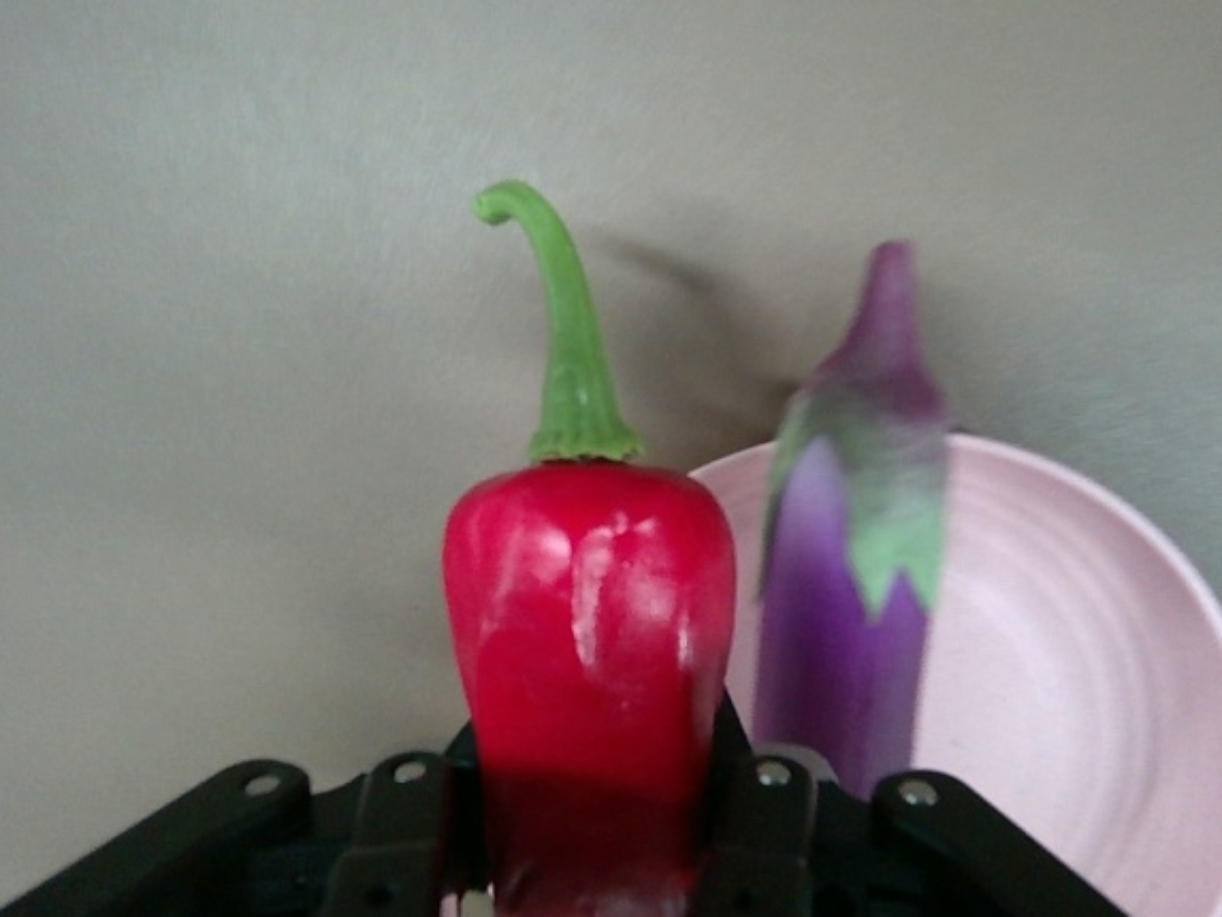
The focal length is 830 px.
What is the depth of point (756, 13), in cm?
19.9
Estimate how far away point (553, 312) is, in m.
0.14
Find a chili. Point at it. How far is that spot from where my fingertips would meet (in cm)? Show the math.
Where the fingertips would meet: at (613, 739), depth: about 16.4 cm
Chili: at (589, 696), depth: about 11.1 cm
Ahead = object depth - fingertip depth = 11.1 - 16.4 = -5.3 cm
Right of the fingertips: about 0.0 cm
Down from the fingertips: about -2.6 cm
Total distance = sqrt(ahead^2 + right^2 + down^2) = sqrt((-5.3)^2 + 0.0^2 + (-2.6)^2) = 5.9 cm
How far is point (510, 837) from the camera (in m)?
0.12
